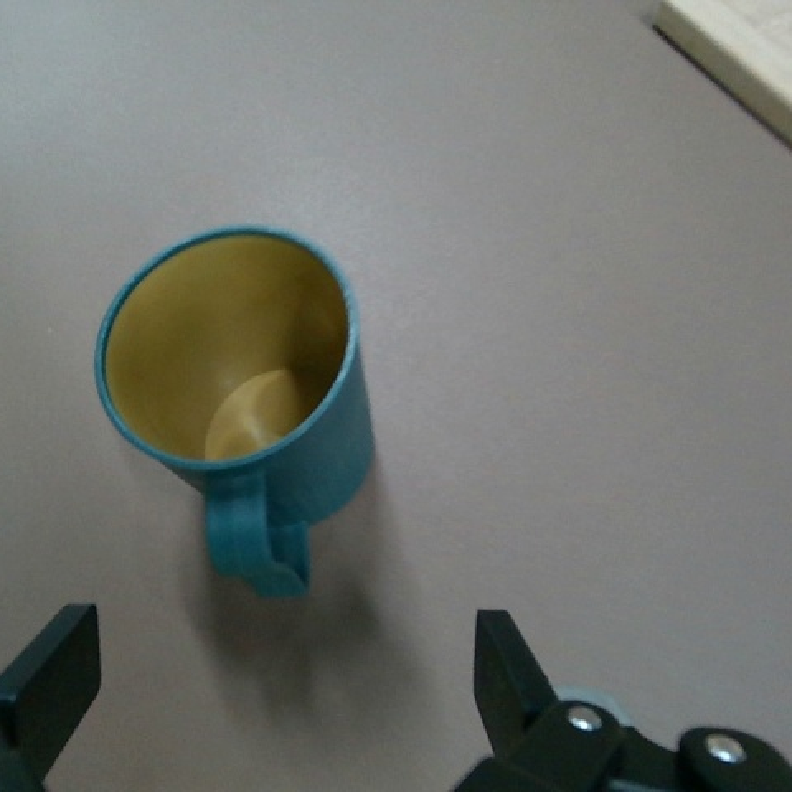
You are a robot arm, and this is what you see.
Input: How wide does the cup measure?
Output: 65 mm
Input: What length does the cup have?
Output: 114 mm
